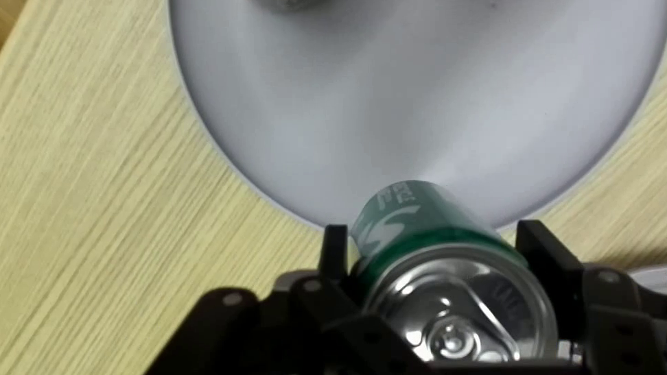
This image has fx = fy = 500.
the can at [422, 220] depth (from camera) (inches): 6
nearer of the spot at pixel [22, 372] and the spot at pixel [444, 212]: spot at pixel [444, 212]
the spot at pixel [515, 142] depth (from camera) (inches): 11
depth of the spot at pixel [402, 277] (inches): 5
viewer distance to the spot at pixel [158, 339] (inches): 13
which nearer the spot at pixel [664, 352] vs the spot at pixel [501, 219]: spot at pixel [664, 352]
